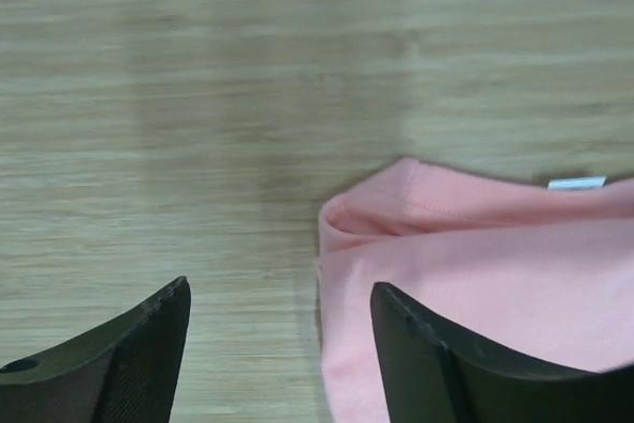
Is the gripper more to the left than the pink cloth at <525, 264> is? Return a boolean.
True
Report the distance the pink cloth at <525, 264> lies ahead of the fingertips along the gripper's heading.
Projected onto the approach axis, the distance from the fingertips to the pink cloth at <525, 264> comes to 3.3 centimeters.
